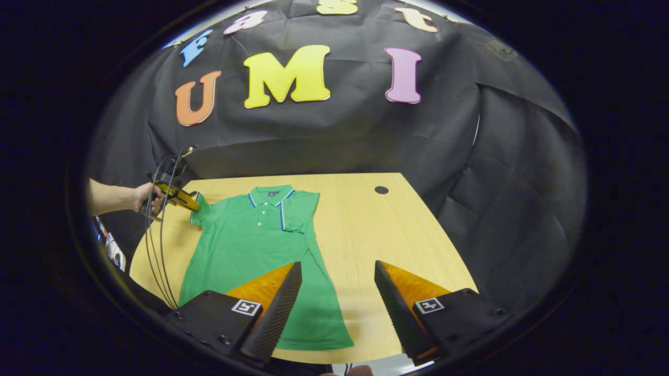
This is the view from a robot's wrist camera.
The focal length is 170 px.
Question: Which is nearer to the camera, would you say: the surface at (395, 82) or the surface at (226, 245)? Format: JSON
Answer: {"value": "surface at (226, 245)"}

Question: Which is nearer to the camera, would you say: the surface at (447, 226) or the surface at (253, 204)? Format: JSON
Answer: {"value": "surface at (253, 204)"}

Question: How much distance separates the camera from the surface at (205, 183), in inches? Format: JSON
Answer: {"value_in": 26.9}

